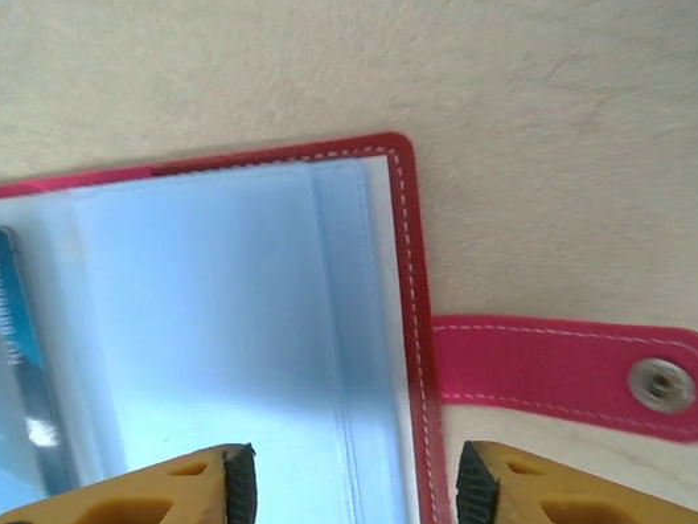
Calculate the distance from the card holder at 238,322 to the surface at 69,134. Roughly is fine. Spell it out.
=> fifty-eight millimetres
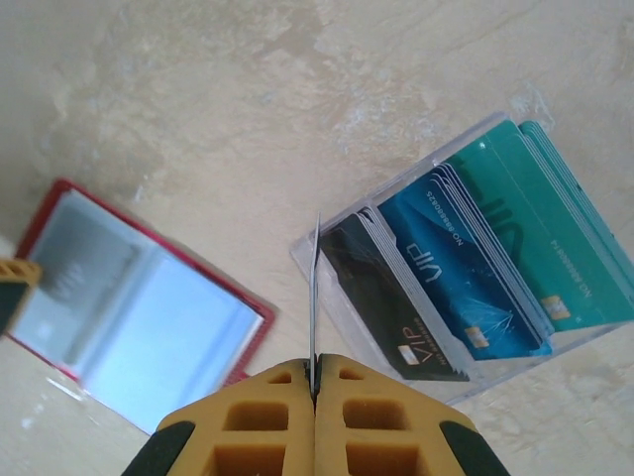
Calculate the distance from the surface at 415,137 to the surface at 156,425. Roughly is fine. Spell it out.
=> two hundred thirty-five millimetres
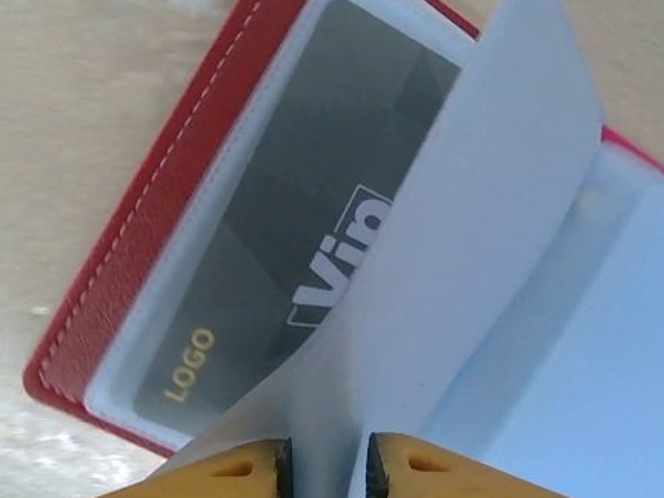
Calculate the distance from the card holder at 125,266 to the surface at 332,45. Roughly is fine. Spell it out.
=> fifty-eight millimetres
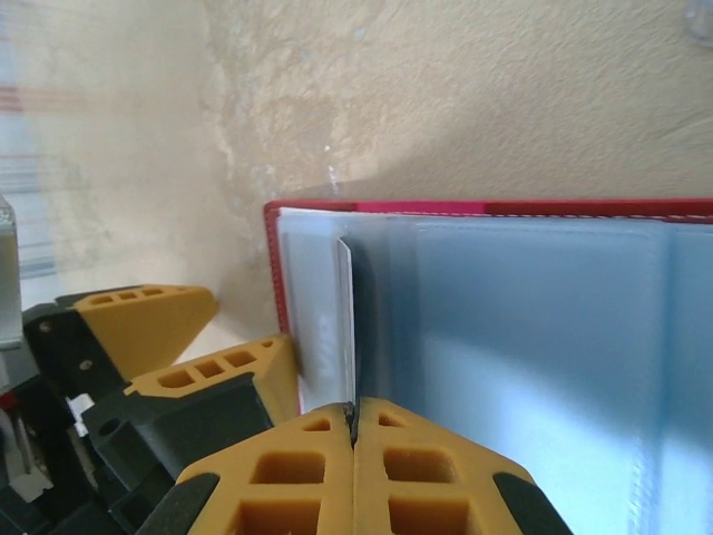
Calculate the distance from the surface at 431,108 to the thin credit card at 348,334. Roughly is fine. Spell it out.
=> eighty millimetres
